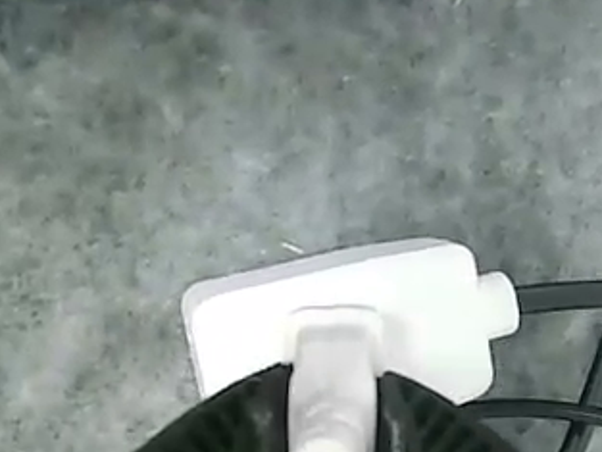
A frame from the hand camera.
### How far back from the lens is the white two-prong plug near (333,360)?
12.1 cm.

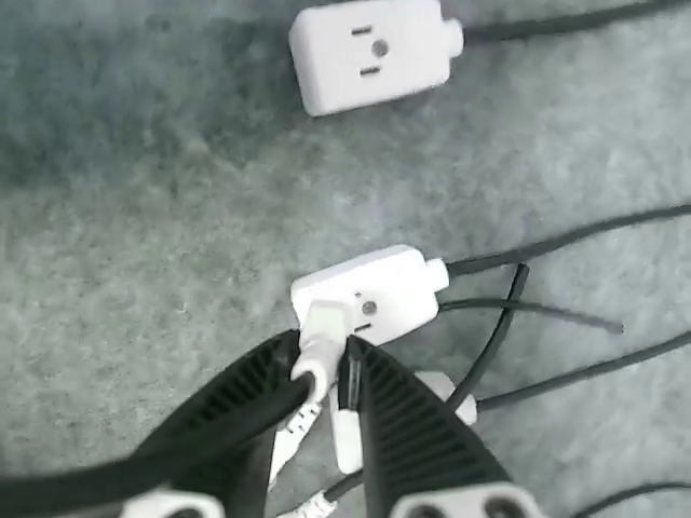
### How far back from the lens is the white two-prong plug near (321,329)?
12.3 cm.

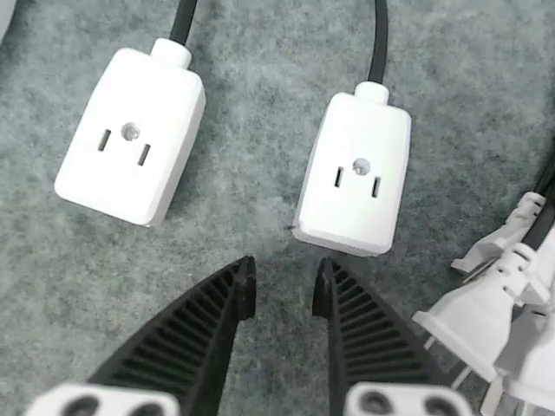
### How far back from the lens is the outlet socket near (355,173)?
12.4 cm.

